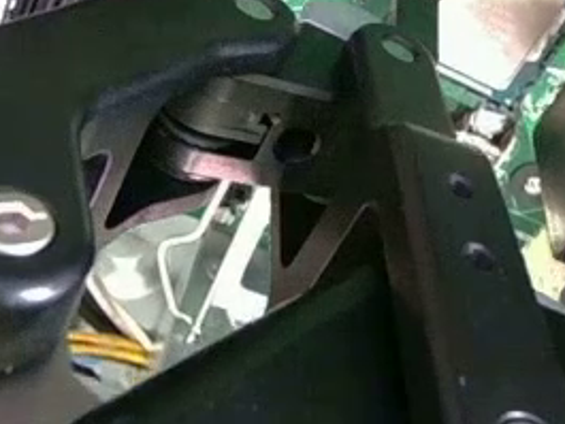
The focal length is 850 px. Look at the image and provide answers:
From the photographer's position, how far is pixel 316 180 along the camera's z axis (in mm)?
110

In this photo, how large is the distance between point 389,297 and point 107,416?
0.03 m

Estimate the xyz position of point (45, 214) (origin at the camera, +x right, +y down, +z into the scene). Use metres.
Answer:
(-0.018, 0.000, 0.072)

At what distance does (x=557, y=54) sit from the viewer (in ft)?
0.56

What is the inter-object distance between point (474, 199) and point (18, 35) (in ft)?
0.16

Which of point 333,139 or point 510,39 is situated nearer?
point 333,139

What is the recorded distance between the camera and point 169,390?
0.218 feet

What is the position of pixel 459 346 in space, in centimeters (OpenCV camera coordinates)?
(1.5, 1.1, 7.0)

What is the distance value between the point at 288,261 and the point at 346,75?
0.03m

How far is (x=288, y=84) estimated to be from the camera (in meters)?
0.10

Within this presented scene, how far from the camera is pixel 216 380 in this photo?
6.8cm

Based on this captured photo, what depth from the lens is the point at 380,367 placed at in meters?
0.07

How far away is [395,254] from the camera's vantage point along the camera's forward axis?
0.268 ft

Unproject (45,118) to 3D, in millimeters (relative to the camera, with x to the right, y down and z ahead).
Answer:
(-21, -9, 80)

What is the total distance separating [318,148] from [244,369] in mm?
46

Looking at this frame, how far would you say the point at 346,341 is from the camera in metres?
0.07

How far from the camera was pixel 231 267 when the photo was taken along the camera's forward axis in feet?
0.63
